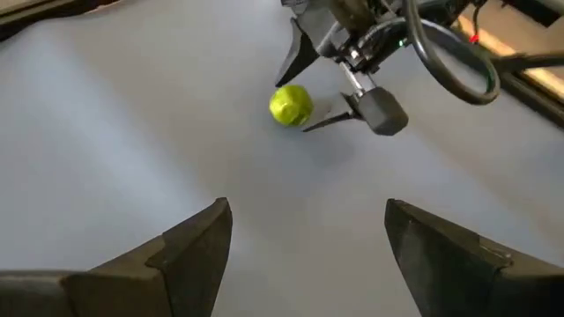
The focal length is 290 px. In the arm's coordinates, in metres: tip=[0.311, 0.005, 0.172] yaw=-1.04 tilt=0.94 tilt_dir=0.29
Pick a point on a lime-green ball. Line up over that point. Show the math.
Lime-green ball: at (291, 106)
Spot straight below the gripper: (233, 283)
Error right in the image ≈ 0.043 m
Error up in the image ≈ 0.187 m
Image right, in the arm's axes = (cos(yaw), sin(yaw)) = (cos(-1.04), sin(-1.04)) = (0.506, -0.862)
Image up, in the arm's axes = (-sin(yaw), cos(yaw)) = (0.862, 0.506)
Move = error right × image right + error up × image up = 0.043 × (0.506, -0.862) + 0.187 × (0.862, 0.506) = (0.183, 0.058) m
Target = tip + move = (0.311, 0.005) + (0.183, 0.058) = (0.494, 0.063) m
Length of the move = √(0.183² + 0.058²) = 0.192 m
Lined up before the move (within 0.02 m)? 0.192 ≥ 0.02, so no
